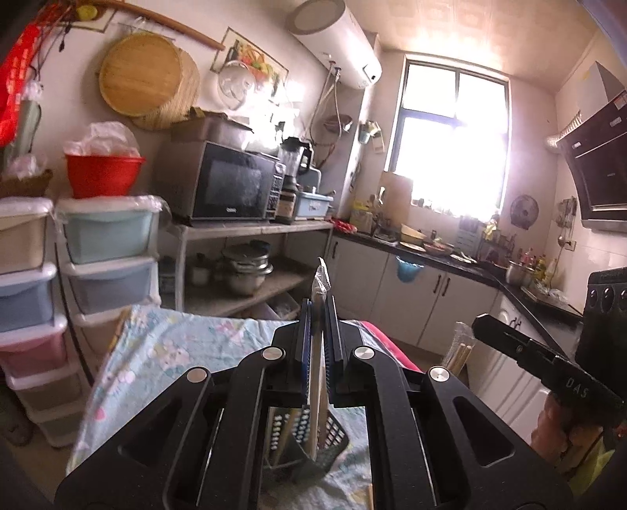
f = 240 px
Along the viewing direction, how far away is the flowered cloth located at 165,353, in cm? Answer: The flowered cloth located at 165,353 sits about 43.4 cm away.
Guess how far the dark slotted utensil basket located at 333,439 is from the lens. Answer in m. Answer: It's roughly 0.255 m from the lens.
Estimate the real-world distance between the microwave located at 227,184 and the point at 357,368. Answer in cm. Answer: Around 82.9 cm.
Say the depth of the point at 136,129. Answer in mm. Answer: Approximately 665 mm.
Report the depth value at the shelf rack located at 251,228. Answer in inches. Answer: Estimated at 36.7 in.
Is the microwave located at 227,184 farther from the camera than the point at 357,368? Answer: yes
